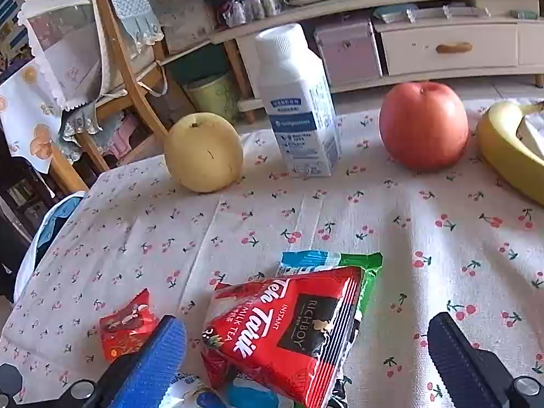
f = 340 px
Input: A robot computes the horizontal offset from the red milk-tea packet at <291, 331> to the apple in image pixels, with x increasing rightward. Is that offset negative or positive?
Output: positive
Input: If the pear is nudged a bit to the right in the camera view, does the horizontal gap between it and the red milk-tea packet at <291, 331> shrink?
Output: yes
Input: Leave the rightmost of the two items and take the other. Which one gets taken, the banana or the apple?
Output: the apple
